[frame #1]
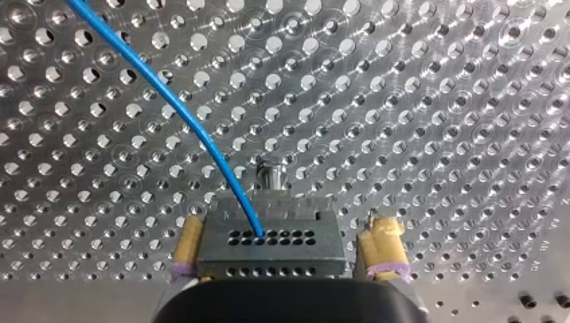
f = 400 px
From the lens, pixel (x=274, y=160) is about 25.5cm away.
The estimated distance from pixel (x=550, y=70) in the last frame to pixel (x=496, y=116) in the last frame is 3.7cm.
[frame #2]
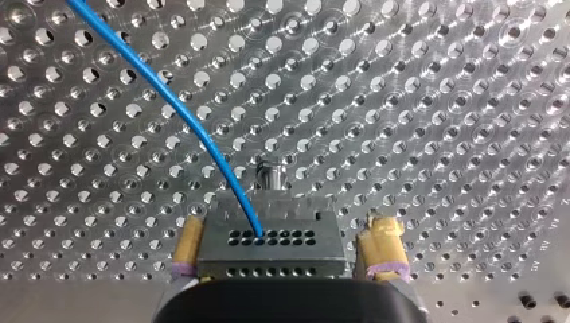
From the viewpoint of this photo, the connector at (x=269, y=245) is 12.4cm away.
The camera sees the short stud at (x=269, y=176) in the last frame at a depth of 25.3cm.
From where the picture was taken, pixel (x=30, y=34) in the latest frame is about 21.1cm away.
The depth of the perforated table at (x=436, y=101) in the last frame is 23.9cm.
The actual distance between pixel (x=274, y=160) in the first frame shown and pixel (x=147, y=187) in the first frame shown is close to 8.4cm.
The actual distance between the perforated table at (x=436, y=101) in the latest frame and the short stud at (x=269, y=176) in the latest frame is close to 10.9cm.
